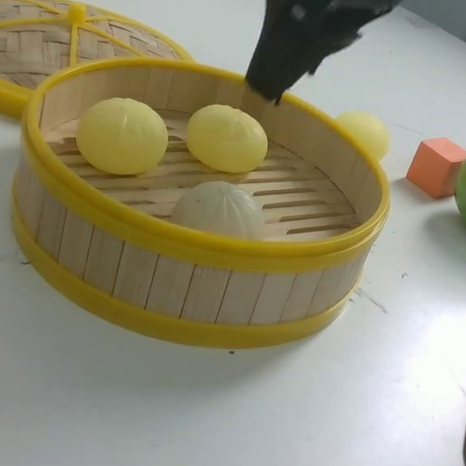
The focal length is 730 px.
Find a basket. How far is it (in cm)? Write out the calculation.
Location: (198, 288)
Opposite edges: (20, 159), (368, 251)
Size in the image = √((368 − 20)² + (251 − 159)²) = 360 px
Real size ≈ 19.5 cm
Distance = focal length × real size ÷ size in the image = 730 × 19.5 ÷ 360 = 39.5 cm
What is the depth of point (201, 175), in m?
0.475
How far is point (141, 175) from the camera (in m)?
0.454
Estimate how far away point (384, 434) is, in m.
0.370
